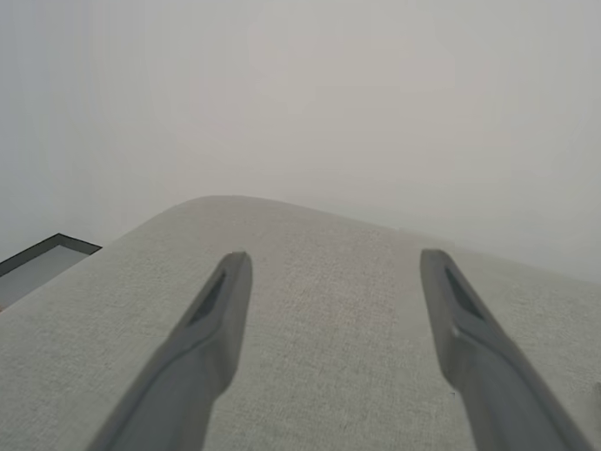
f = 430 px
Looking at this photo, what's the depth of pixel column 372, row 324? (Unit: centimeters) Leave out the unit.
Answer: 30.9
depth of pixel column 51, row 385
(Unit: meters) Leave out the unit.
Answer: 0.271
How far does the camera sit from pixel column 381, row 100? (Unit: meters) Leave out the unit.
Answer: 0.607
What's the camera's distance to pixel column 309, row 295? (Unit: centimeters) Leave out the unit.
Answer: 33.3
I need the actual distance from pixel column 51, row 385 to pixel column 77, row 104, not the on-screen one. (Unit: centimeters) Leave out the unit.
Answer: 63.7
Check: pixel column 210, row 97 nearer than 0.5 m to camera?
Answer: no
